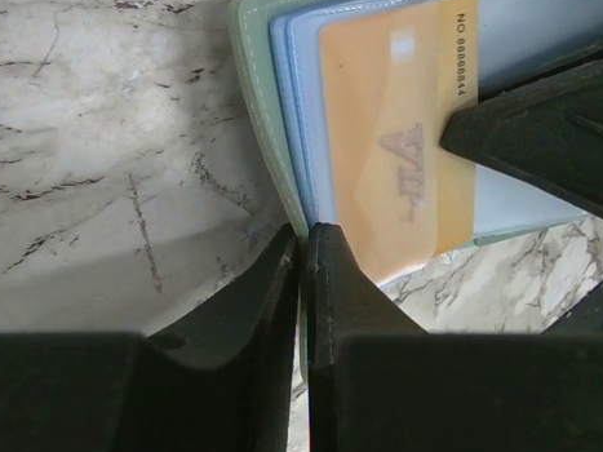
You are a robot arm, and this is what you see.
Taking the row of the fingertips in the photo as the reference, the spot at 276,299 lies below it.
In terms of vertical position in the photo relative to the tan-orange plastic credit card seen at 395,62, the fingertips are further down.
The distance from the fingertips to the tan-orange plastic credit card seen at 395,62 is 5 cm.
